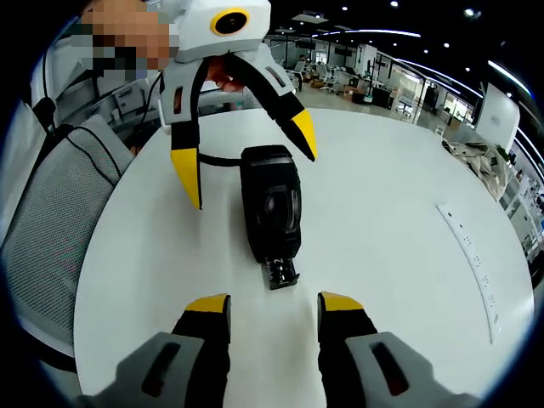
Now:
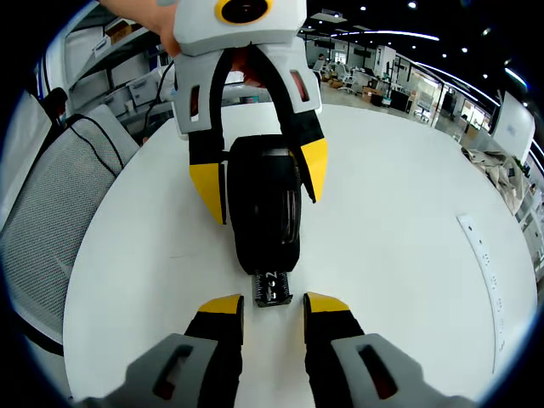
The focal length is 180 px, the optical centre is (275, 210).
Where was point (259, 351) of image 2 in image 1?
[274, 330]
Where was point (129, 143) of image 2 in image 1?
[125, 153]
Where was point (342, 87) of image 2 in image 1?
[324, 87]
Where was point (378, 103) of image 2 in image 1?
[360, 101]
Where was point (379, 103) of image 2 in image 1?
[361, 101]
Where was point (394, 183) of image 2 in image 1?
[378, 176]
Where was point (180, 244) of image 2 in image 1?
[188, 242]
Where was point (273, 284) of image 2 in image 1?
[281, 268]
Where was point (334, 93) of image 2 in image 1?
[315, 93]
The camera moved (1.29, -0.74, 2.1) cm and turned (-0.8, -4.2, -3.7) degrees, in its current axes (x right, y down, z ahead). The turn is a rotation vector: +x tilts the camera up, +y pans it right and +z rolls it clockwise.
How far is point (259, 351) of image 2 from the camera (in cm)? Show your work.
Same point in image 1: (274, 330)
Lens distortion: too large to triangulate
Depth by eye ~ 9.9 cm
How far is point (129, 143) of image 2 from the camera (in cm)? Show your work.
Same point in image 1: (125, 153)
Lens distortion: too large to triangulate
Depth by eye ~ 29.0 cm
